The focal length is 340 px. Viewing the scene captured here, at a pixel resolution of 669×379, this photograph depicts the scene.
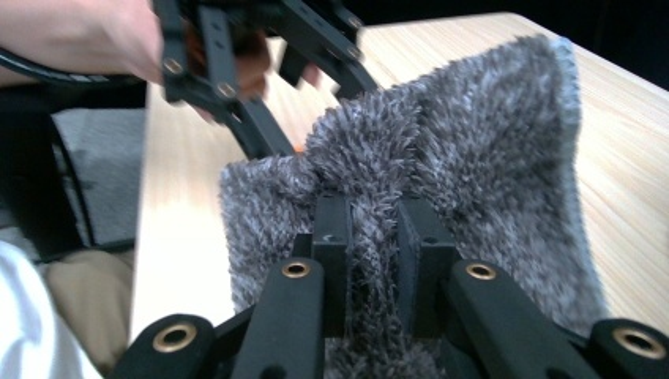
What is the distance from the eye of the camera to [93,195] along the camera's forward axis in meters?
1.21

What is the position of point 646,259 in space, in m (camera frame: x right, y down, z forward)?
(0.228, 0.050, 0.248)

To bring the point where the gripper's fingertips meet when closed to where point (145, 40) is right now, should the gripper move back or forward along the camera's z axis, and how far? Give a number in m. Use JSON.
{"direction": "forward", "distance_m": 0.081}

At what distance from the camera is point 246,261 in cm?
9.5

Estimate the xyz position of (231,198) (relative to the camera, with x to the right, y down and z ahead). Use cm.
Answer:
(-2.8, 0.2, 9.5)

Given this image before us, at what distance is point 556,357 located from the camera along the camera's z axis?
4.9 cm

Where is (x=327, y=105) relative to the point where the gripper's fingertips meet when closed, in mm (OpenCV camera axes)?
(-16, -105, 273)

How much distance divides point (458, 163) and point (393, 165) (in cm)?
1.9

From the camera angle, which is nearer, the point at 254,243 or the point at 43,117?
the point at 254,243

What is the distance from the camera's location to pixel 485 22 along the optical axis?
0.57 m

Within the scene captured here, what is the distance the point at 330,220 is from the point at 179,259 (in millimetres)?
198

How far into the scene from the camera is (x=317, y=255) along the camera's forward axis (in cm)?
7.2

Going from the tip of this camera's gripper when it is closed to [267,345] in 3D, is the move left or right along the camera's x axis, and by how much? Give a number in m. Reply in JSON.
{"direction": "left", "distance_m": 0.019}

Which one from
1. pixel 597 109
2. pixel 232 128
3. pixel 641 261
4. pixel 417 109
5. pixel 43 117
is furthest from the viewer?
pixel 597 109

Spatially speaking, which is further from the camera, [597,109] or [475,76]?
[597,109]

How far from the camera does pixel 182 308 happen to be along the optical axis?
0.709ft

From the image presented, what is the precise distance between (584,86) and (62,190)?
660mm

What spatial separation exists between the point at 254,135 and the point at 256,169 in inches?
1.94

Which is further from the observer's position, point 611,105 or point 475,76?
point 611,105

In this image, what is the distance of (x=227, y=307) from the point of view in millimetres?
217

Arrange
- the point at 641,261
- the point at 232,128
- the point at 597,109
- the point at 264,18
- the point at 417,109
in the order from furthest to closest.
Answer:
the point at 597,109 > the point at 641,261 > the point at 264,18 > the point at 232,128 > the point at 417,109

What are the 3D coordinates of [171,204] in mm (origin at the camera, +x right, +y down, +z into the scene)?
(-132, 11, 277)

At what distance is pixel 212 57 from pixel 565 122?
128 millimetres

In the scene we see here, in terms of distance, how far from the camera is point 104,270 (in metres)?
0.32

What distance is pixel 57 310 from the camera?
0.953 ft

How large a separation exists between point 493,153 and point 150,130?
345 millimetres

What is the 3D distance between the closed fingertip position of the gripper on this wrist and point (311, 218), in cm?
2.3
